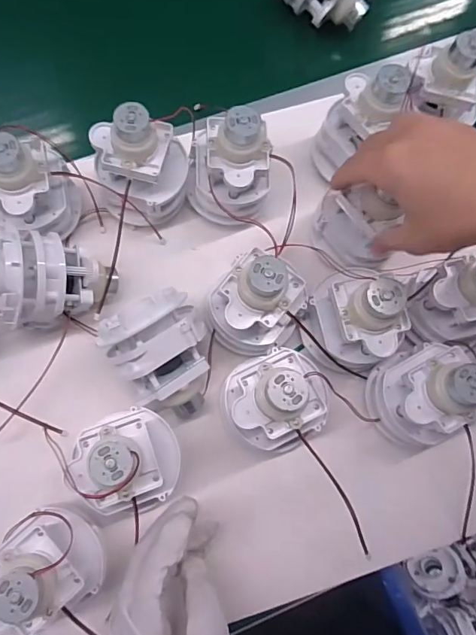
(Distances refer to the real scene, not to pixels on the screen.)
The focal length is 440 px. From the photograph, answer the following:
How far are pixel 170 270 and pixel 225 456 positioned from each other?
5.98 inches

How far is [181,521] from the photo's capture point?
0.786ft

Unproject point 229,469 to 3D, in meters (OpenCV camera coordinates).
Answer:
(-0.008, 0.116, 0.323)

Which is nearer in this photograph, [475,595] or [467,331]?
[467,331]

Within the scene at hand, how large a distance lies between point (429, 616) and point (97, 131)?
698 millimetres

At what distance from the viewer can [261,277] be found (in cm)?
27.0

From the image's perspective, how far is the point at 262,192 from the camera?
0.344m

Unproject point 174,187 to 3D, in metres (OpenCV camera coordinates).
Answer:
(-0.052, -0.098, 0.338)

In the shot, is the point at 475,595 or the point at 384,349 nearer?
the point at 384,349

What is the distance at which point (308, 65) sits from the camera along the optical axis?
47.8 centimetres

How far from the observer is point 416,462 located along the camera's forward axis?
0.331m

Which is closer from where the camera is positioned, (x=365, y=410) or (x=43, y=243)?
(x=43, y=243)

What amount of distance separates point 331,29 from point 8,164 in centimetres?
34.0

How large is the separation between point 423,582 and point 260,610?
1.284 feet

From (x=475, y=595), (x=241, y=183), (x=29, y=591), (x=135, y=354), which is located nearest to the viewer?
(x=29, y=591)

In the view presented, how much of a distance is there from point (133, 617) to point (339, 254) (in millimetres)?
282

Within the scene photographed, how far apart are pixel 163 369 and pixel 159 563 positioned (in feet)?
0.407

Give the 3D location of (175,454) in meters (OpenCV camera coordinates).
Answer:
(-0.043, 0.091, 0.278)

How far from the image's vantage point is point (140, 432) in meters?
0.260

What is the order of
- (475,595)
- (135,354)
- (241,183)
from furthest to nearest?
1. (475,595)
2. (241,183)
3. (135,354)

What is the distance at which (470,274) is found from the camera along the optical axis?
0.995 feet

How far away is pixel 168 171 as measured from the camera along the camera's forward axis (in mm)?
338

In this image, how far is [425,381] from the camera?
0.957ft
